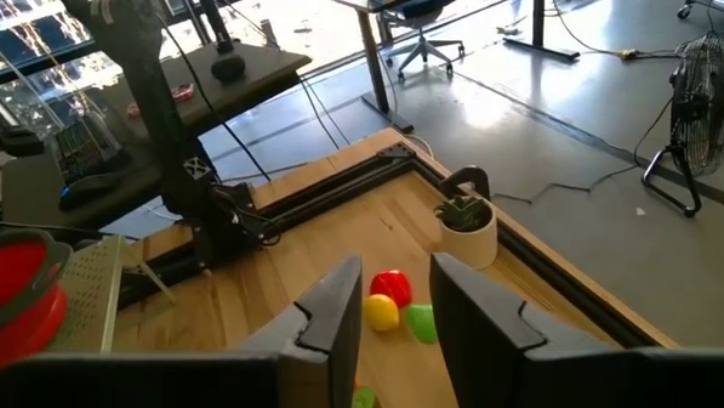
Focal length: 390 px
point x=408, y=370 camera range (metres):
0.5
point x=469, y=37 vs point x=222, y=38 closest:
point x=222, y=38
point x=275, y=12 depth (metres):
3.2
